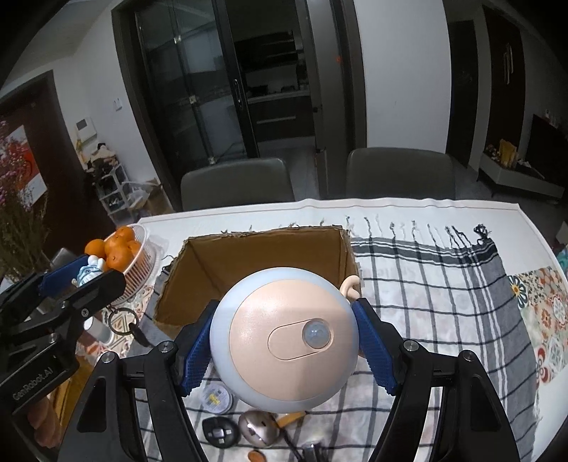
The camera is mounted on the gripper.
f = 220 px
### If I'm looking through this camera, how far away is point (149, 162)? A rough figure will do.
1.40 meters

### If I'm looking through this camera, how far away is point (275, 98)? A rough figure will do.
2.60 meters

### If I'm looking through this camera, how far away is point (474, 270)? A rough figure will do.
0.34 meters

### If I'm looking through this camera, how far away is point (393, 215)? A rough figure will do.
0.50 meters

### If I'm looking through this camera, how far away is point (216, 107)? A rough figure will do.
1.22 meters

